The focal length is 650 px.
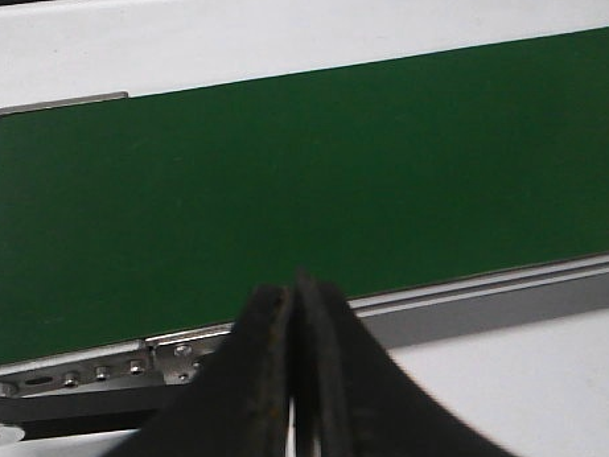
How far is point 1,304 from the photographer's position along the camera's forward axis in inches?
11.88

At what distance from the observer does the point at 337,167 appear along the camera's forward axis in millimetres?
345

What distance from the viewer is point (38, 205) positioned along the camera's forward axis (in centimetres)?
33.0

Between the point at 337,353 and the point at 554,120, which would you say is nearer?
the point at 337,353

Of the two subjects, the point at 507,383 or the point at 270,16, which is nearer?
the point at 507,383

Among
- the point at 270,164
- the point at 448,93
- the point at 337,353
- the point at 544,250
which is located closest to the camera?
the point at 337,353

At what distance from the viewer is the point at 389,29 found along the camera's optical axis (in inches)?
19.72

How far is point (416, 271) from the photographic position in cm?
31.2

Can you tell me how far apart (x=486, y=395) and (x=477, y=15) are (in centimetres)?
30.5

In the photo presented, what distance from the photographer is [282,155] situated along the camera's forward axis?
1.144 feet

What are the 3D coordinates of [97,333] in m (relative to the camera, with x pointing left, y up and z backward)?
(0.093, -0.047, -0.294)

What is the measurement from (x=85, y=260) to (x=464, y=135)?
0.688ft

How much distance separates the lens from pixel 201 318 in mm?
299

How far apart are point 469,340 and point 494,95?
13.9 cm

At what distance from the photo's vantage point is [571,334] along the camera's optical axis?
0.37 m

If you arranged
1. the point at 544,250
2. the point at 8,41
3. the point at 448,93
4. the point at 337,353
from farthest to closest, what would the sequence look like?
the point at 8,41 > the point at 448,93 > the point at 544,250 > the point at 337,353

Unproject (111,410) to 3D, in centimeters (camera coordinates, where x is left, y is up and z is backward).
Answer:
(8.5, -7.9, -29.1)

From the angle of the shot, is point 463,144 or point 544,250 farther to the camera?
point 463,144

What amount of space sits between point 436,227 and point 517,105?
0.325 ft

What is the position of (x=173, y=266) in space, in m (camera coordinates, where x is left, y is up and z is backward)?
(0.063, -0.018, -0.313)

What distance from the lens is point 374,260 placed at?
31.5 cm

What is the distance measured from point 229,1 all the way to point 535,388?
0.36 m

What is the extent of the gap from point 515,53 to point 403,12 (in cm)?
14.8
